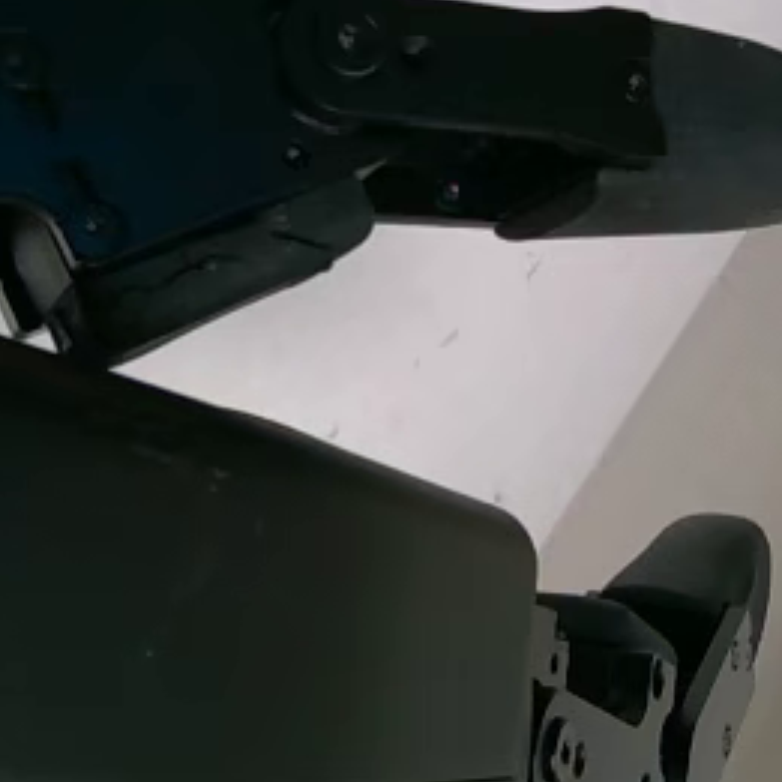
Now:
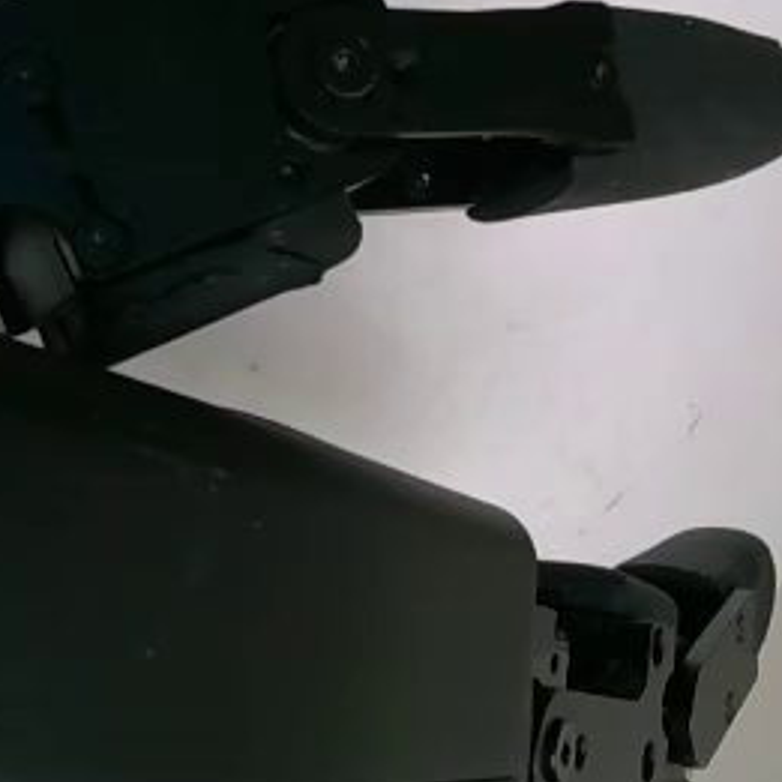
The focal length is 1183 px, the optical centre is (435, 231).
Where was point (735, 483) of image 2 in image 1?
[578, 336]
